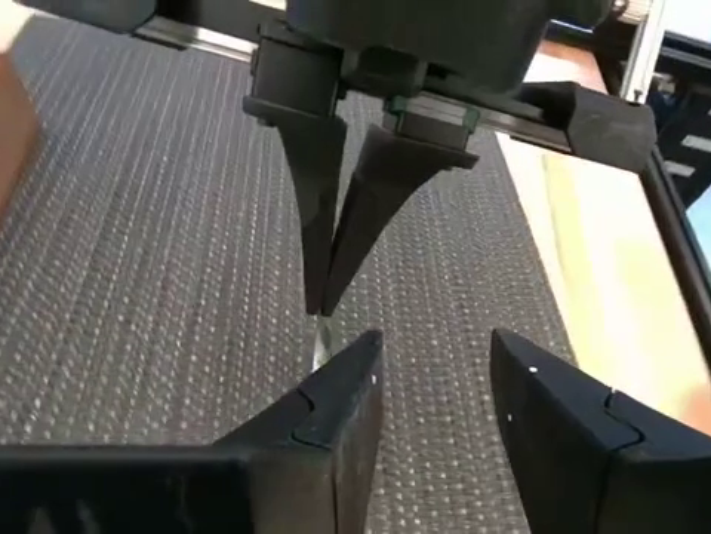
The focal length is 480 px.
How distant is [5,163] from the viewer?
26.5 cm

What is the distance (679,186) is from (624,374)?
0.486 m

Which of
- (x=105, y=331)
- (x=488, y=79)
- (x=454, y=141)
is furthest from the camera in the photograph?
(x=105, y=331)

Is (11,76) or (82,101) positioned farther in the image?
(82,101)

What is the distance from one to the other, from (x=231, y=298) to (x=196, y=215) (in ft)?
0.203

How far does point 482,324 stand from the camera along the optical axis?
0.270 metres

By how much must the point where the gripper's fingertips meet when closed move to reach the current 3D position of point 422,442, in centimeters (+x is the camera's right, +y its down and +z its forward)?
(1.3, 6.3, 11.5)

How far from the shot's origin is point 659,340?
11.12 inches

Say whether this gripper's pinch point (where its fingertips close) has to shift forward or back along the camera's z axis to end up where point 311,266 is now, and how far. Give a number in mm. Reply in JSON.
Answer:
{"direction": "forward", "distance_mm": 65}

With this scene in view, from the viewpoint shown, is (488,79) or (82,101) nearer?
(488,79)

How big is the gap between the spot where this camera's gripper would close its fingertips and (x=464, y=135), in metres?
0.076

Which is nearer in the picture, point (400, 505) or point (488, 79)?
point (488, 79)

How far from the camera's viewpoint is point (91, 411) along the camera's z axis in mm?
211

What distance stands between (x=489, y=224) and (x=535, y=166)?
88mm

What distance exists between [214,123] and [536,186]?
9.41 inches

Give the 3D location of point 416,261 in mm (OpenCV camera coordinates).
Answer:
(38, -3, 291)

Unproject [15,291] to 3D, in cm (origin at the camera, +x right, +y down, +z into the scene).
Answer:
(-16.1, 1.2, 24.0)

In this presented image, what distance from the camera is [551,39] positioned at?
0.521m

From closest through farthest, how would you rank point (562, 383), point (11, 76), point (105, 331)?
point (562, 383), point (105, 331), point (11, 76)

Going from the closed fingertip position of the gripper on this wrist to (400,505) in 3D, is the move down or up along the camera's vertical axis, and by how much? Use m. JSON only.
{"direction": "down", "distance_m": 0.083}

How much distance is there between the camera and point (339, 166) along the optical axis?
0.157 metres

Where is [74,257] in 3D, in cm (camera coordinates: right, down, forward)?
(-14.3, -0.5, 25.7)

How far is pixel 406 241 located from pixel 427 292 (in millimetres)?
40

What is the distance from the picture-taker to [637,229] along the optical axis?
34.5 cm

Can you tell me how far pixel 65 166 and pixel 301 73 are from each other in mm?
216

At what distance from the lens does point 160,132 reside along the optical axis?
1.068 ft

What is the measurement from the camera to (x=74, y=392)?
21.5cm
